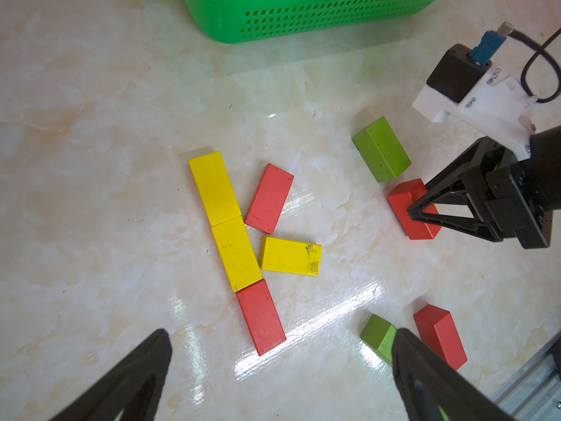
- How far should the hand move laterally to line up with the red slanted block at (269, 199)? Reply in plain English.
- About 1.4 cm left, I think.
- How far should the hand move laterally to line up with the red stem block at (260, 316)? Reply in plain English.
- About 2.1 cm left, I think.
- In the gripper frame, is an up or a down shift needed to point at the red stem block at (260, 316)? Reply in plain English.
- It's down.
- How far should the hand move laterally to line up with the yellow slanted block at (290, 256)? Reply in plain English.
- About 0.7 cm right, I think.
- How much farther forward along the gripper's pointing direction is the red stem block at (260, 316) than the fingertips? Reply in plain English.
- 9.0 cm more.
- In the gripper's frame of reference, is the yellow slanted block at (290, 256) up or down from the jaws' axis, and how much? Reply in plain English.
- You'd move 5.8 cm down.
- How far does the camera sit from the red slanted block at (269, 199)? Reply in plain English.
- Around 23.0 cm.
